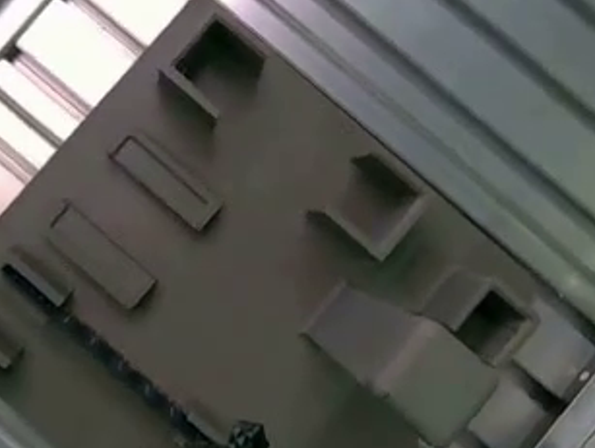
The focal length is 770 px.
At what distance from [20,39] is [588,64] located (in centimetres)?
28.0

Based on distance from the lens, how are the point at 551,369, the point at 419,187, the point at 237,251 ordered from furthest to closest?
the point at 551,369 > the point at 237,251 > the point at 419,187

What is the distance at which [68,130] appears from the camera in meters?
0.355

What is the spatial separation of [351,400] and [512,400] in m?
0.080

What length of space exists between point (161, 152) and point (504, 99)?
0.171 m

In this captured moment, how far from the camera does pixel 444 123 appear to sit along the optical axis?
0.389 metres

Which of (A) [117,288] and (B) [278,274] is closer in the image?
(A) [117,288]

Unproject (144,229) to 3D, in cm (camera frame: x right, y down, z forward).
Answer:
(-7.2, 0.3, 35.7)

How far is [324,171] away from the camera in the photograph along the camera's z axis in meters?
0.372

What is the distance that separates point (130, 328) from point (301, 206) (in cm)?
9.9

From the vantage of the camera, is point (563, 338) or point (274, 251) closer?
point (274, 251)

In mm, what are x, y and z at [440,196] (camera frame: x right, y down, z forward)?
(67, -14, 384)

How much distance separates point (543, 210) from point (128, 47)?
0.218 m

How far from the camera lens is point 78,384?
1.163 ft

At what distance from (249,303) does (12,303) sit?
11.1 cm

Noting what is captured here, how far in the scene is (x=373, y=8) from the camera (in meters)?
0.380

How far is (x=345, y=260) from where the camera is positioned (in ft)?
1.230

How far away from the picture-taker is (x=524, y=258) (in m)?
0.397

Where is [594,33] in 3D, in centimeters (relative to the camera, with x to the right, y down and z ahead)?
(14.5, -9.5, 39.9)

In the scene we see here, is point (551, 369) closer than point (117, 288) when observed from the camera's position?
No

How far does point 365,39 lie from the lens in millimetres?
380

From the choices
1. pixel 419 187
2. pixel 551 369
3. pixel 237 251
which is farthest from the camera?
pixel 551 369

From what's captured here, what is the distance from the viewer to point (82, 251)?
1.124 feet
